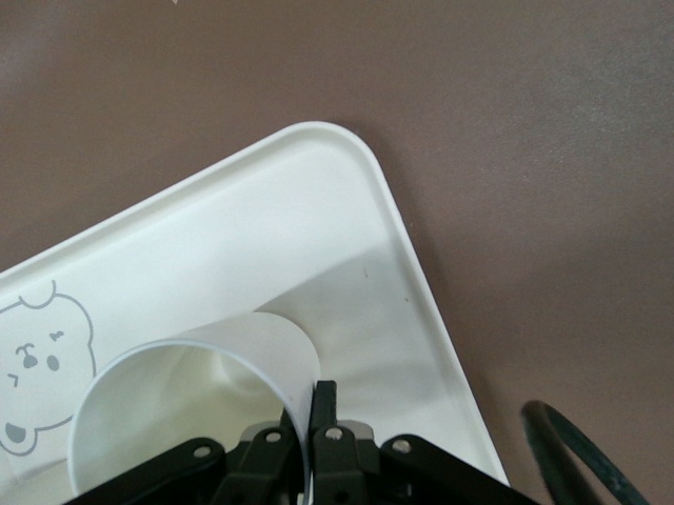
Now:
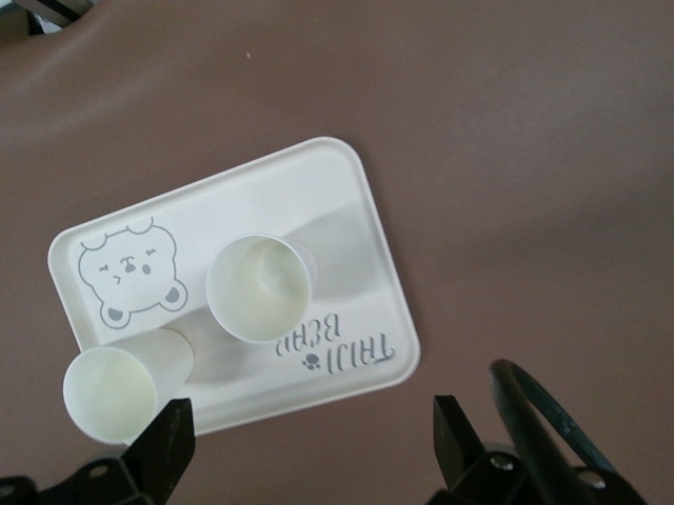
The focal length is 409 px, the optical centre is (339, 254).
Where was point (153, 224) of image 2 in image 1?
[56, 292]
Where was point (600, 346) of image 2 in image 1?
out of view
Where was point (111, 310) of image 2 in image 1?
[9, 427]
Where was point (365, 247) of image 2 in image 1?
[401, 319]
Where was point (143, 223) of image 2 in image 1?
[42, 291]
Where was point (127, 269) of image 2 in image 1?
[27, 364]
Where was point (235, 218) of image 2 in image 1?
[175, 276]
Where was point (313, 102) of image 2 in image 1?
[288, 64]
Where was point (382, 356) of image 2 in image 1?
out of view
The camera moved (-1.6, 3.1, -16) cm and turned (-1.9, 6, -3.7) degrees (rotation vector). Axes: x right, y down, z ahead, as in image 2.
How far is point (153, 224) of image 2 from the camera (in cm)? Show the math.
Match in image 1: (56, 292)
Lens distortion: small
Without the rotation = (56, 292) rotated by (1.9, -6, 3.7) degrees = (-14, 260)
Disparity in x = -14 - 153 = -167 px
Pixels from centre = -14 - 339 = -353 px
Depth = (focal length × move right - pixels from centre × move ahead) / disparity = (409 × (-1.6) - (-353) × (-16)) / (-167) = (-654.4 - 5648) / (-167) = -6302.4 / (-167) = 37.7 cm
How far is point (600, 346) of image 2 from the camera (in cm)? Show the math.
Match in image 1: out of view, so can't triangulate
Estimated depth ≈ 34.0 cm
